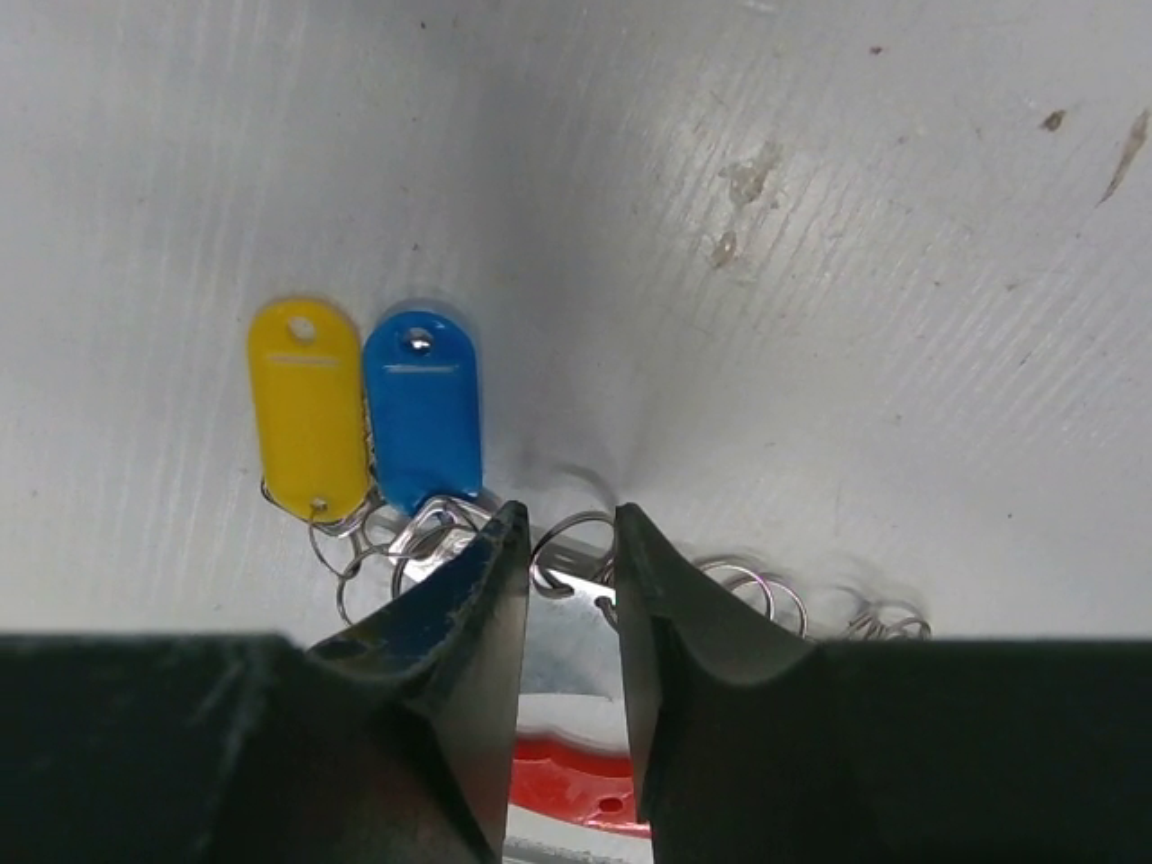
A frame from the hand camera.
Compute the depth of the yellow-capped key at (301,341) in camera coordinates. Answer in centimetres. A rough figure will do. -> 14
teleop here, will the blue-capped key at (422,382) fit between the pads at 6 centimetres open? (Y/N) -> Y
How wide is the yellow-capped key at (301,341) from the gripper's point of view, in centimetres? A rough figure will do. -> 2
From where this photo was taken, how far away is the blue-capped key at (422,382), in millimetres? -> 140
